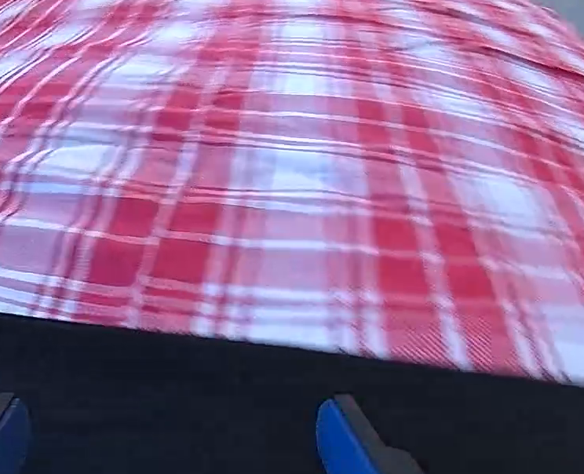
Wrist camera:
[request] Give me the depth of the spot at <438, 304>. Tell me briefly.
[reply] The range from the camera to the spot at <438, 304> is 24.4 centimetres.
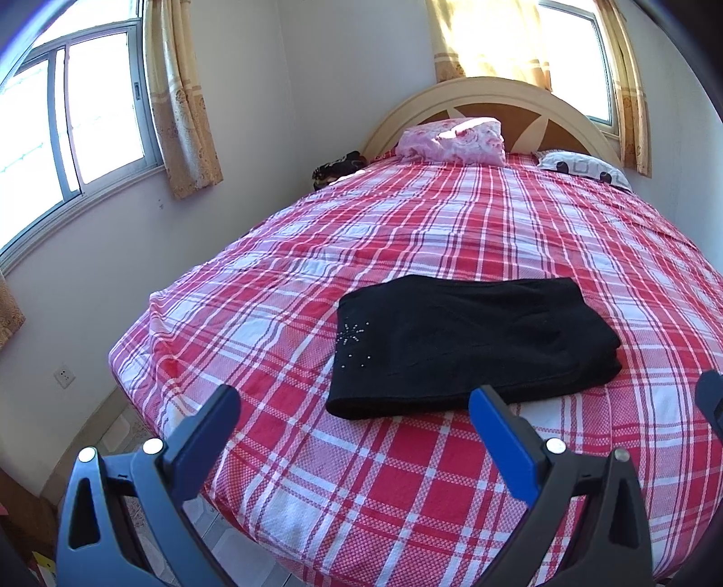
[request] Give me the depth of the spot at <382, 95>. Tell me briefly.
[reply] The range from the camera to the spot at <382, 95> is 144.6 centimetres.
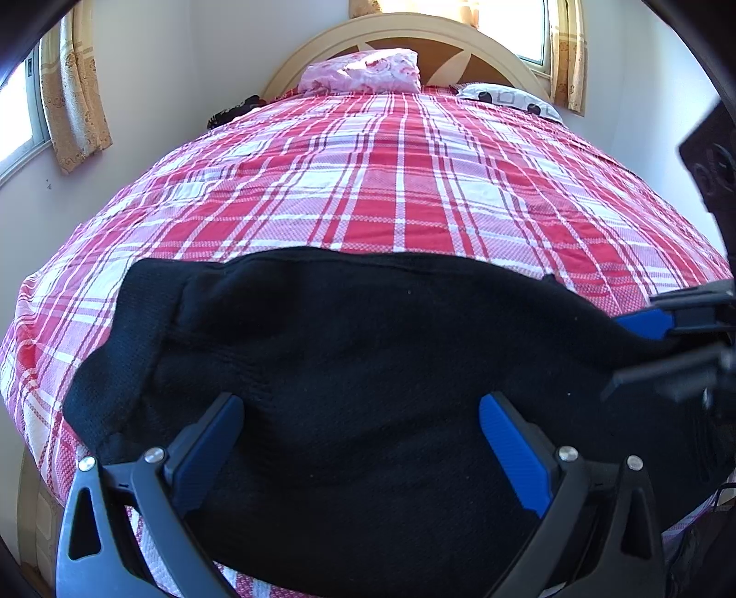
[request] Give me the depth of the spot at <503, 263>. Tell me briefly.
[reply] The range from the camera to the spot at <503, 263> is 16.7 centimetres.
